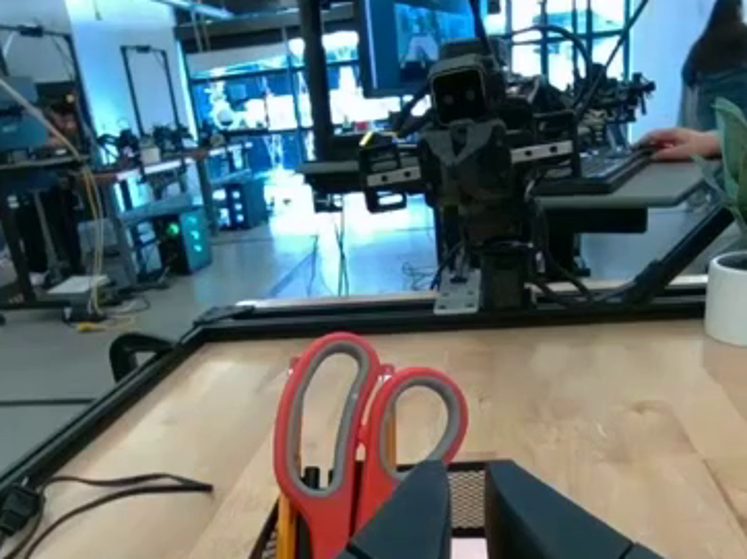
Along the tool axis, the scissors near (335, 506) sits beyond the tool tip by 114 millimetres.
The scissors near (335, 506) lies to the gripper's left.
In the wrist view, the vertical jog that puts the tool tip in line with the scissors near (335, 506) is 75 millimetres down.
